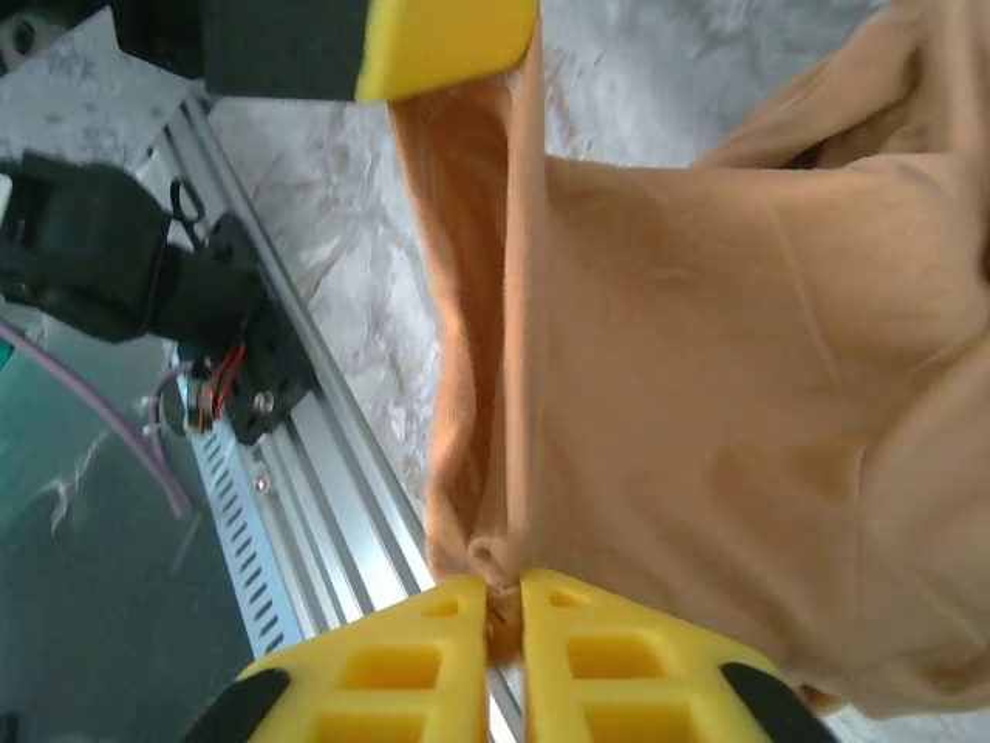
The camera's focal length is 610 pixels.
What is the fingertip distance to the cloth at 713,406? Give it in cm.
8.5 cm
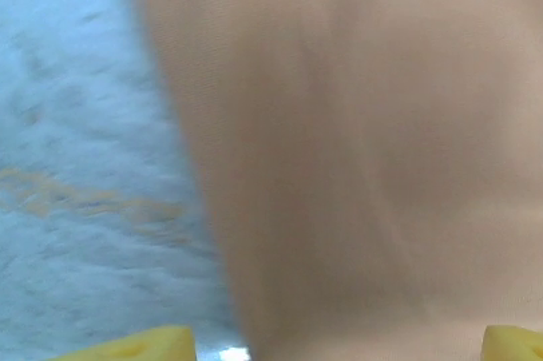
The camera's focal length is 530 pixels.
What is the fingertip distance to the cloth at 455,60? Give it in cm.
7.0 cm
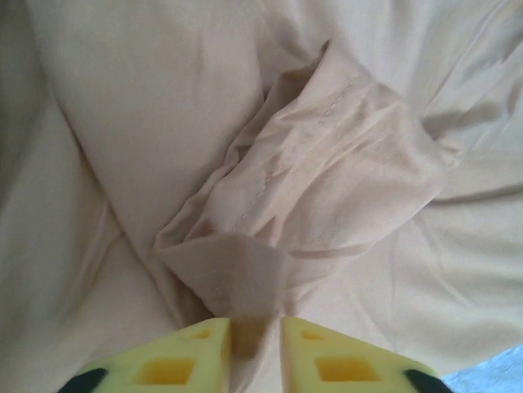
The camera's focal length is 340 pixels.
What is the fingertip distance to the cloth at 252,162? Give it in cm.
5.1 cm
